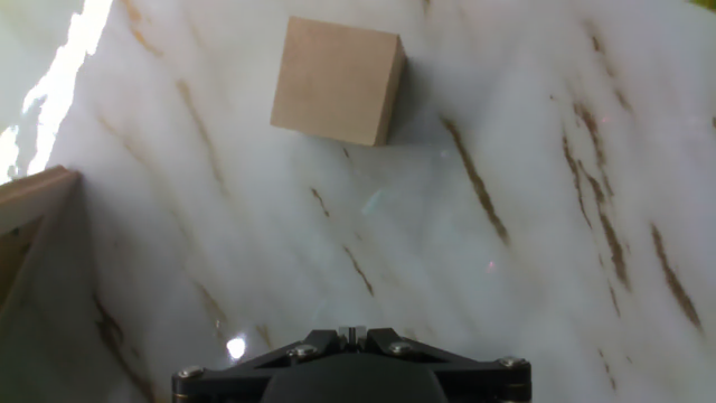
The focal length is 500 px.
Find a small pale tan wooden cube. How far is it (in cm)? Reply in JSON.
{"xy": [344, 61], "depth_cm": 26.2}
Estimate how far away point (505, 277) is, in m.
0.320
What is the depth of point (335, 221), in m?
0.332
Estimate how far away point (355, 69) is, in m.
0.261
